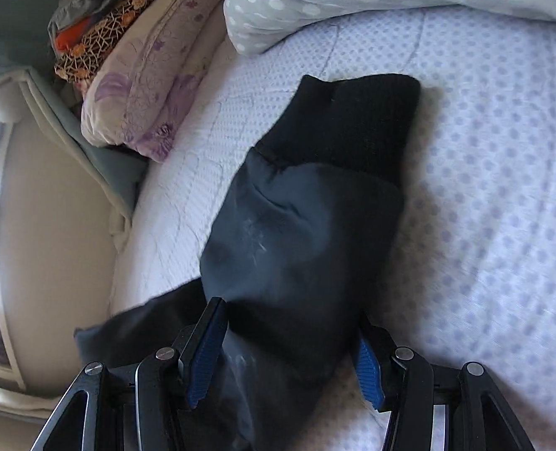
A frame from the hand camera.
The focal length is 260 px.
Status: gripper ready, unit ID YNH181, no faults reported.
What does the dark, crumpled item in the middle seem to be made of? Fabric
How far are point (158, 199) and the bed at (494, 204) from each other (millimeters)? Return JSON. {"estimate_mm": 458}
Depth order question: does point (309, 439) come after the bed at (494, 204) going away from the camera? Return JSON. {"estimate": true}
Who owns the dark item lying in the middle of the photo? Can't tell from the photo.
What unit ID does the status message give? YNH181
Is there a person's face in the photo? No, there isn't.
